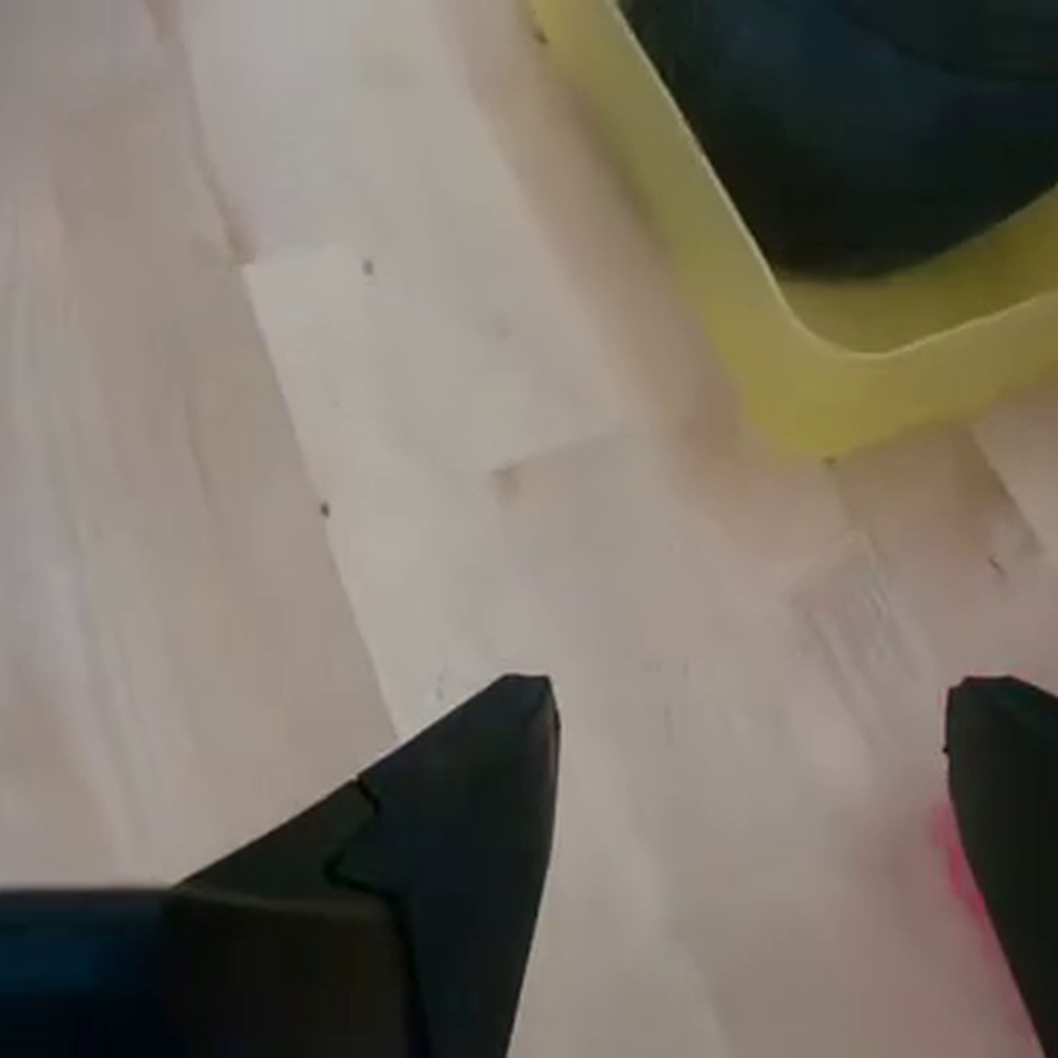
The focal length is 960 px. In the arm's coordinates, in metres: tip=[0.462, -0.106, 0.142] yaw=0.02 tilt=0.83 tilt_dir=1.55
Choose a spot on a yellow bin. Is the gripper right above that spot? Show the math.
Yellow bin: pixel (868, 357)
Going straight down, the gripper lands at: (677, 869)
Offset right in the image ≈ 0.041 m
Offset up in the image ≈ 0.107 m
Image right, in the arm's axes = (cos(yaw), sin(yaw)) = (cos(0.02), sin(0.02)) = (1.000, 0.020)
Image up, in the arm's axes = (-sin(yaw), cos(yaw)) = (-0.020, 1.000)
Move = offset right · image right + offset up · image up = 0.041 · (1.000, 0.020) + 0.107 · (-0.020, 1.000) = (0.039, 0.108) m
Target = tip + move = (0.462, -0.106) + (0.039, 0.108) = (0.501, 0.002) m
Length of the move = √(0.039² + 0.108²) = 0.115 m
Lined up (within 0.02 m)? 0.115 ≥ 0.02, so no
